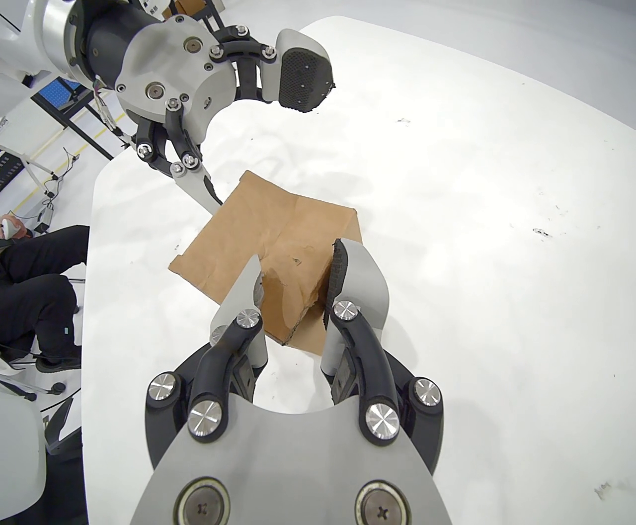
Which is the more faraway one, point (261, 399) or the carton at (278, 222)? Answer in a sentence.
Seen from the camera, of point (261, 399) and the carton at (278, 222) the further one is point (261, 399).
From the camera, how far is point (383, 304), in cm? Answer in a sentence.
From the lens, point (383, 304) is about 8.5 cm away.
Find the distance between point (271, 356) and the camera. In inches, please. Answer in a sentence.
Measured from the camera, point (271, 356) is 7.7 in away.
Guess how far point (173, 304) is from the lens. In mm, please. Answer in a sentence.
The camera is separated from point (173, 304) by 256 mm.
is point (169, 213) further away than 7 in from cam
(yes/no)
yes
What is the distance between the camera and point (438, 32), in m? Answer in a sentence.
Point (438, 32) sits 1.345 m from the camera.
